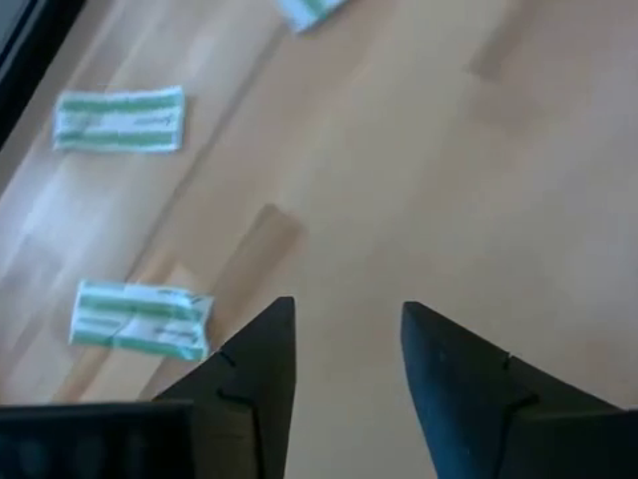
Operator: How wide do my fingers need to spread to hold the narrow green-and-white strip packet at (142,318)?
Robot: 3.3 cm
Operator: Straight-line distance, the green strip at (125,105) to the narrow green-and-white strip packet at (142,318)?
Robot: 12.1 cm
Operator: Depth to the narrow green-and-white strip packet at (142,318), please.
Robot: 22.5 cm
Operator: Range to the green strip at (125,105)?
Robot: 24.5 cm
